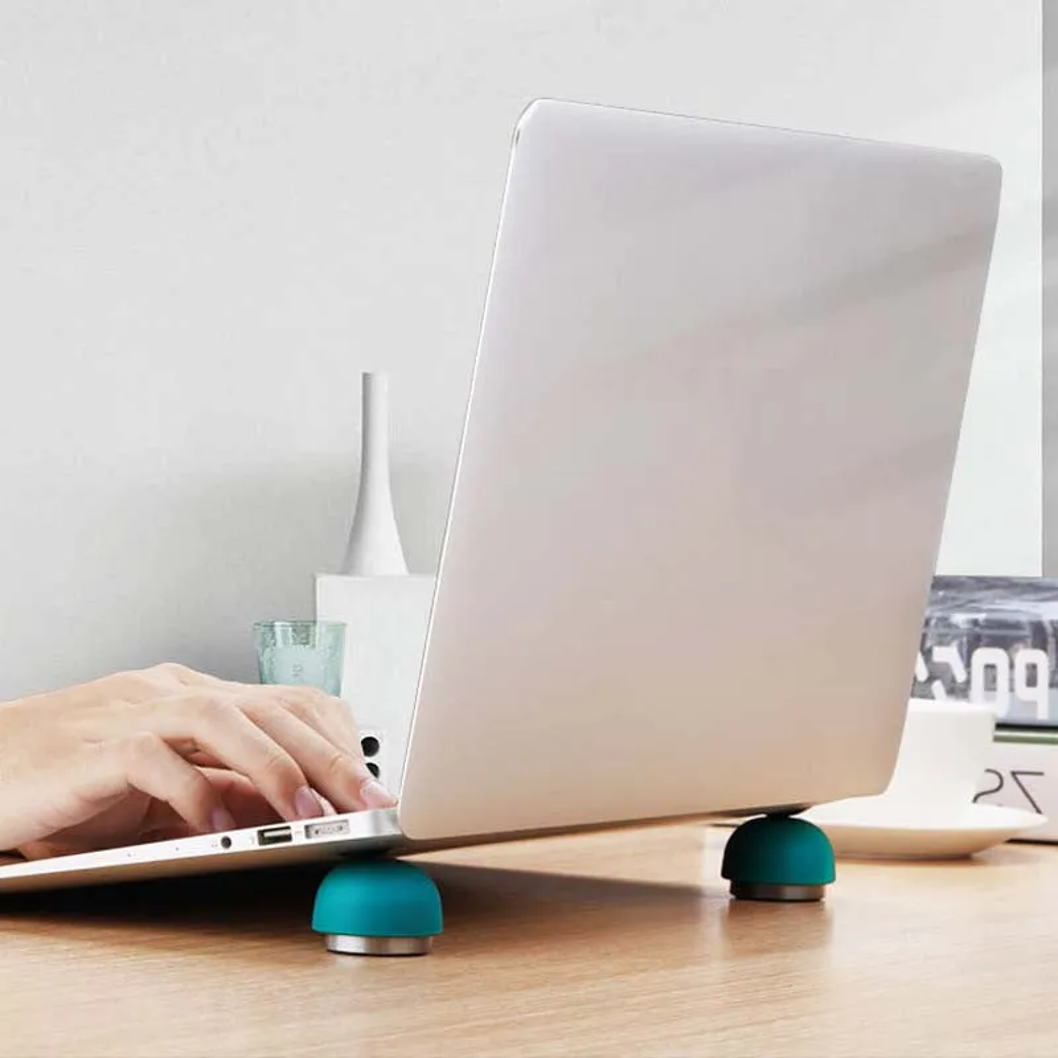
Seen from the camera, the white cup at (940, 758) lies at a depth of 1.61 m.
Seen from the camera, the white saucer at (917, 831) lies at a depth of 1.56 m.
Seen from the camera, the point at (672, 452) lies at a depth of 1.21 m.
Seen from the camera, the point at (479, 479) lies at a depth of 1.15 m.
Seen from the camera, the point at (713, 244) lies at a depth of 1.20 m.
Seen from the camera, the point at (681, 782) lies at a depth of 1.27 m.
